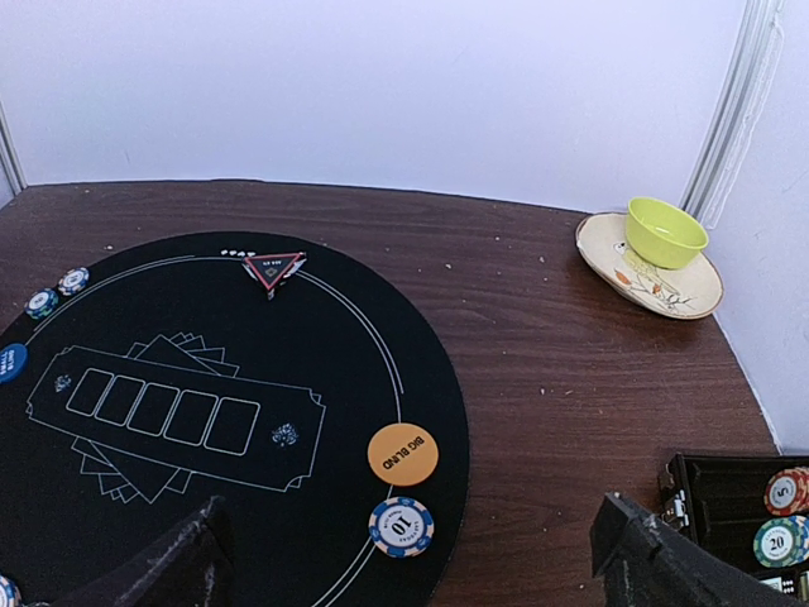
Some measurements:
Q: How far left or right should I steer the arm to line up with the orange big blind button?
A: 0.8cm to the left.
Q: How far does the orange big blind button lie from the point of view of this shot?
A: 28.4cm.
